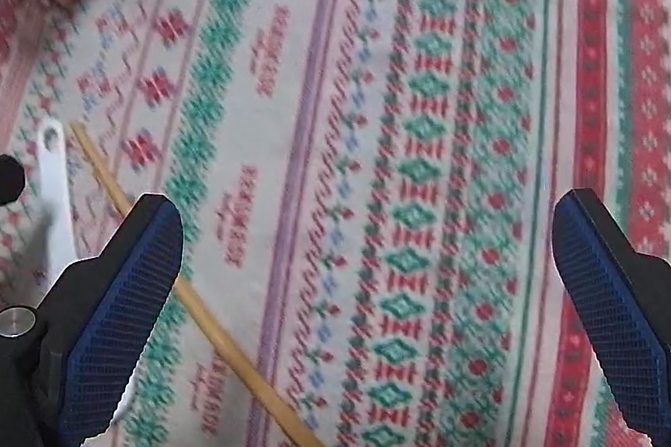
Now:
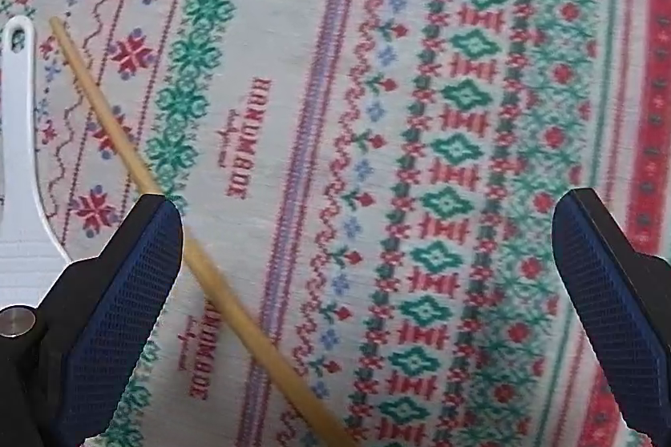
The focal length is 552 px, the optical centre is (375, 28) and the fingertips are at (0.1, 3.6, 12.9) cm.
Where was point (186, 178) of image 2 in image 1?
[191, 251]
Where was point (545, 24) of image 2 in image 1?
[484, 106]
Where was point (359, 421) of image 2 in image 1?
out of view
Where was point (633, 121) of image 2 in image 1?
[567, 181]
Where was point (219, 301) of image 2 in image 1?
[222, 349]
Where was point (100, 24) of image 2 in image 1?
[113, 126]
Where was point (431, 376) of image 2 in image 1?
[405, 407]
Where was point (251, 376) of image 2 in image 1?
[253, 413]
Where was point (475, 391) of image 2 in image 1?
[445, 418]
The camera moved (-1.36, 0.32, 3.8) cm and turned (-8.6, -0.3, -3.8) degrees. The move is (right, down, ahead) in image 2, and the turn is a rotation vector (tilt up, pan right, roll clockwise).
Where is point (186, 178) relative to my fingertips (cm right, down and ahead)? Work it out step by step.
Same point in image 1: (191, 251)
Lens distortion: too large to triangulate
Depth ≈ 16.2 cm
Right of the camera ≈ -5.9 cm
Down from the camera ≈ 4.7 cm
From the fingertips = (right, down, depth) − fingertips = (-5.9, 4.7, 16.2) − (0.1, 3.6, 12.9) = (-6.0, 1.1, 3.3) cm
Between the fingers? no
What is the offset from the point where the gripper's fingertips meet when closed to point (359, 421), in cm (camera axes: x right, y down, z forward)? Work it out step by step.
Same point in image 1: out of view, so can't triangulate
Depth ≈ 14.1 cm
Right of the camera ≈ -0.5 cm
Down from the camera ≈ 12.4 cm
From the fingertips = (right, down, depth) − fingertips = (-0.5, 12.4, 14.1) − (0.1, 3.6, 12.9) = (-0.6, 8.8, 1.2) cm
Between the fingers? no
